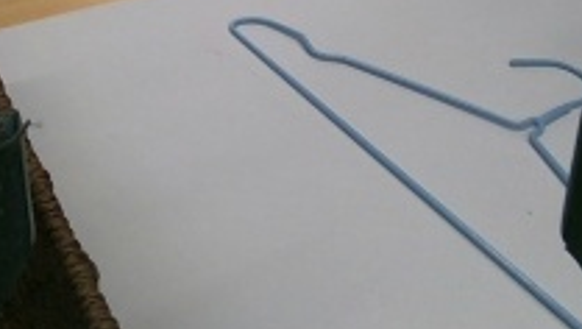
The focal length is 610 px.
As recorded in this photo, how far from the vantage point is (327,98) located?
15.87 inches

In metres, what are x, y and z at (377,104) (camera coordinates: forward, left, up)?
(0.407, -0.057, 0.040)

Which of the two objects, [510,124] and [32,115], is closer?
[32,115]

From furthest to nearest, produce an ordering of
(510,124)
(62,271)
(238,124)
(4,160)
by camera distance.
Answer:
1. (510,124)
2. (238,124)
3. (62,271)
4. (4,160)

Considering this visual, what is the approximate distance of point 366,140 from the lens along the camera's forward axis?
380 mm

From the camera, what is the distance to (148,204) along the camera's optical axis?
321 millimetres

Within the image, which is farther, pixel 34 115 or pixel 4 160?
pixel 34 115

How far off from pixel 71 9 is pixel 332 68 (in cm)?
21.9

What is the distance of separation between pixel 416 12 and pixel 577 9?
0.151m

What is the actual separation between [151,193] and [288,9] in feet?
0.716

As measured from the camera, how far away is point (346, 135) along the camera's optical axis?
380mm

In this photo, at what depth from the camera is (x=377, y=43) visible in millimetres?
460

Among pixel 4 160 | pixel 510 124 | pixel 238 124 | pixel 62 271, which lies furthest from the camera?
pixel 510 124

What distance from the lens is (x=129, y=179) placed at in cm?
33.0

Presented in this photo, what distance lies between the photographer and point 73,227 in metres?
0.303

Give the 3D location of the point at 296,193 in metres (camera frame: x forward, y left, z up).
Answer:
(0.341, -0.003, -0.016)

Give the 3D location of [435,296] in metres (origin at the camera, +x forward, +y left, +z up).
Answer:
(0.307, -0.069, -0.063)

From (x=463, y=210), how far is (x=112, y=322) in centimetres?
24.9

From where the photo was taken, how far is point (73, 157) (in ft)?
1.103

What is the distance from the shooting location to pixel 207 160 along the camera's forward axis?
1.147ft

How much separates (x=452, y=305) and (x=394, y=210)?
0.197 feet

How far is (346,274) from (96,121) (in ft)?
0.568
